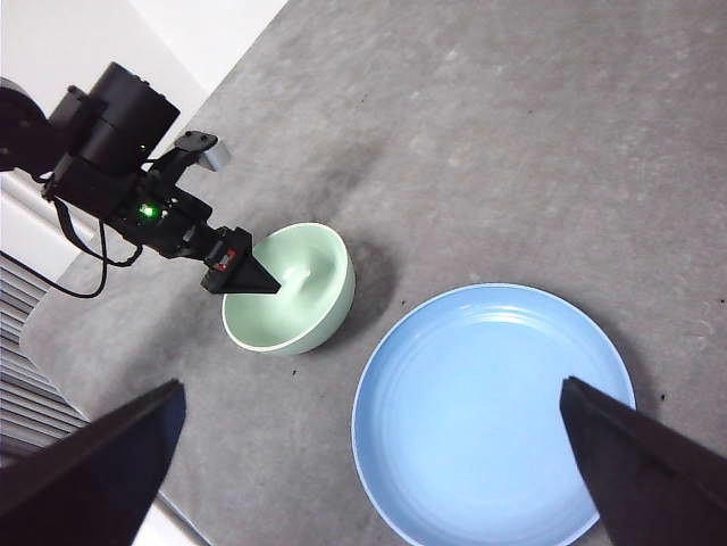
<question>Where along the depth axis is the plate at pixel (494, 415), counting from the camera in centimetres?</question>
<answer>37.1 cm</answer>
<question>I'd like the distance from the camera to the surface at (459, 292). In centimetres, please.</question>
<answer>41.6 cm</answer>
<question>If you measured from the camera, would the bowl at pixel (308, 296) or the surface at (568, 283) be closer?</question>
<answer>The surface at (568, 283)</answer>
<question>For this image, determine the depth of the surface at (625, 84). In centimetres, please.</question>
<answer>48.5 cm</answer>
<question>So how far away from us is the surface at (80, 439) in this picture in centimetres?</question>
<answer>9.2 cm</answer>
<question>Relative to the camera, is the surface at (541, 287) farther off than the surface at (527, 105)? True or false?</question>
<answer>False</answer>
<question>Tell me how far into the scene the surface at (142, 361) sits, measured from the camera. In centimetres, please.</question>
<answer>57.3 cm</answer>
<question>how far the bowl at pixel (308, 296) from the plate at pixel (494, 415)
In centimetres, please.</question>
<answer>22.2 cm</answer>
